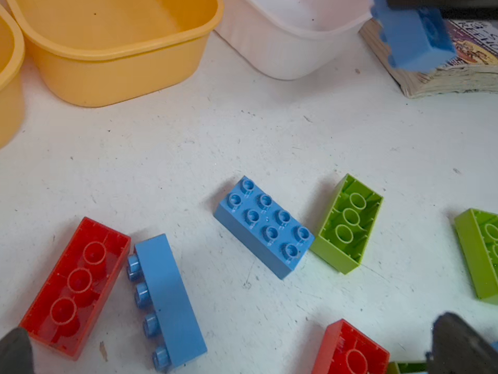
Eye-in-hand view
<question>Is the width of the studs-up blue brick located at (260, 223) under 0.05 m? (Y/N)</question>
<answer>Y</answer>
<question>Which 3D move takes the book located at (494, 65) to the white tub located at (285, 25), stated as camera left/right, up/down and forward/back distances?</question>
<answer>Left: 0.249 m, up: 0.012 m, back: 0.087 m</answer>
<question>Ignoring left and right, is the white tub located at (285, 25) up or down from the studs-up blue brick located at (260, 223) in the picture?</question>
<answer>Up</answer>
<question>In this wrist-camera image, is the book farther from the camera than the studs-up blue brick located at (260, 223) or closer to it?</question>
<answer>Farther</answer>
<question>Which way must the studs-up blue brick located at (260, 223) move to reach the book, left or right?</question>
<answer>Right</answer>
